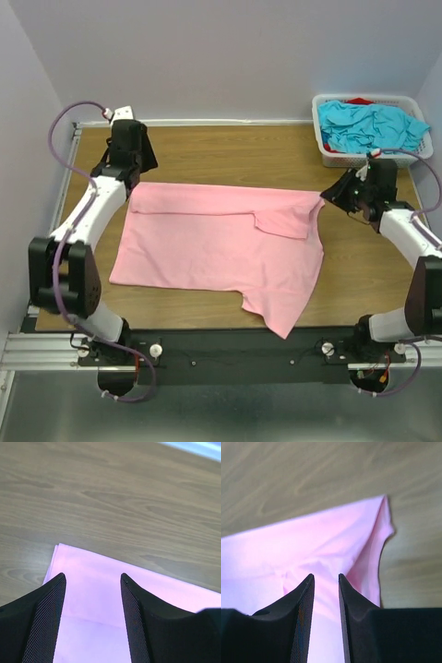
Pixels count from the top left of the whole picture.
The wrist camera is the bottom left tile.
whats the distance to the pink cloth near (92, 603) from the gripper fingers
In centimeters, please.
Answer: About 17.1cm
